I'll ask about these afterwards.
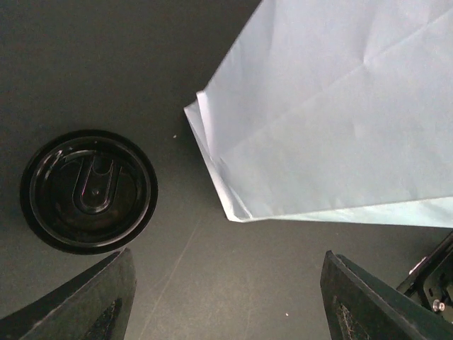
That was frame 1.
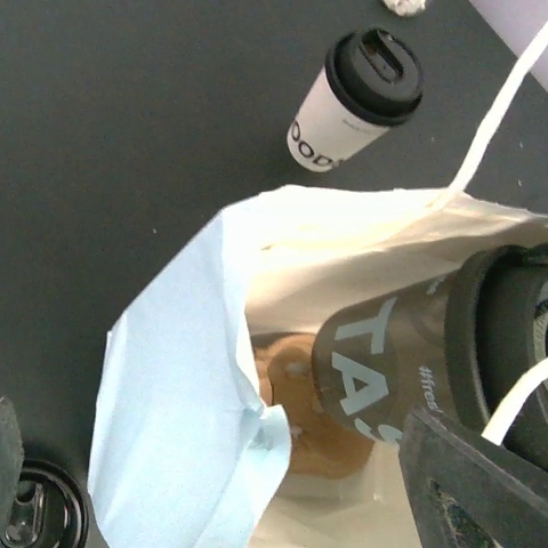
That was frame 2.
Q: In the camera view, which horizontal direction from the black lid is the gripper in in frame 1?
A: right
